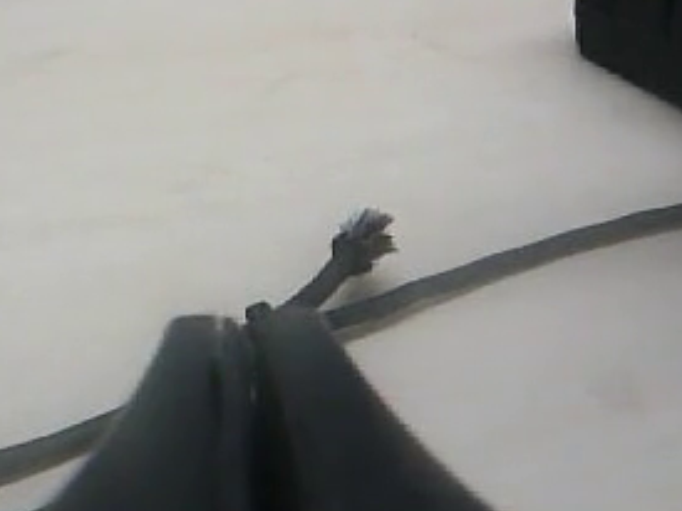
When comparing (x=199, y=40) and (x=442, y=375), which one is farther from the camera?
(x=199, y=40)

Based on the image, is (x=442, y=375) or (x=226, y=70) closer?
(x=442, y=375)

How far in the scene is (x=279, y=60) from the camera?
541mm

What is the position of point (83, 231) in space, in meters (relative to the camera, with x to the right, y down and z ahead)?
(-0.094, -0.008, 0.440)

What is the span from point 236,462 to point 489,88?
442mm

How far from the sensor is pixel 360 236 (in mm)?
429

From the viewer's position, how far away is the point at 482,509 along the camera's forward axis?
82 millimetres

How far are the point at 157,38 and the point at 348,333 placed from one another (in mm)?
223

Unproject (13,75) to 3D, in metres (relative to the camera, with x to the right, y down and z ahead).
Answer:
(-0.146, -0.080, 0.532)

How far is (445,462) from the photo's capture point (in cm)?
35.6

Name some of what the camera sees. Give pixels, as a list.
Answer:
- cord (569, 246)

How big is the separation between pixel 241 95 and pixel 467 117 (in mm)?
96

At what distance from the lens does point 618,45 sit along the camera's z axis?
1.727ft

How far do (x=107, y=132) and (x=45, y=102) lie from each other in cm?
3.9

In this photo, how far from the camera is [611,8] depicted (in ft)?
1.707

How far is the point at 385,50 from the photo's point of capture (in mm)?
549

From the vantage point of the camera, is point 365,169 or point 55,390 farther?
point 365,169

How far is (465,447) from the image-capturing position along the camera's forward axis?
0.360m
